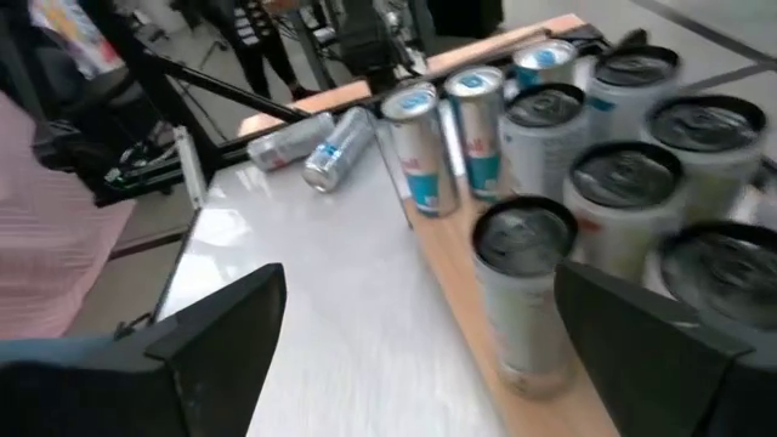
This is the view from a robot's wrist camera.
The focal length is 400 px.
Question: which way to nudge the arm for the white canned beverage at (627, 183), left or right
Answer: right

Question: You're looking through the wrist camera. How would you move to aim straight at the can at (708, 128) in mm? Roughly is fine.
Answer: right: 167 and up: 27

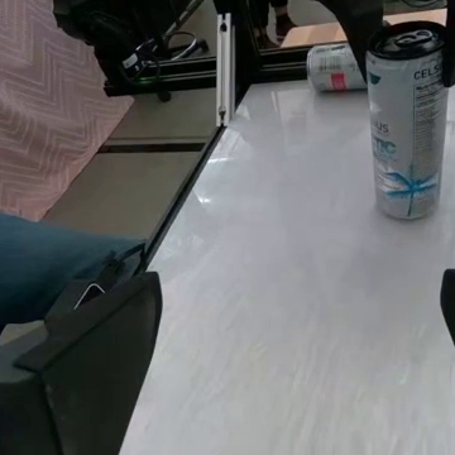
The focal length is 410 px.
Question: which way to nudge the arm for the canned beverage at (406, 86), left or right
Answer: right

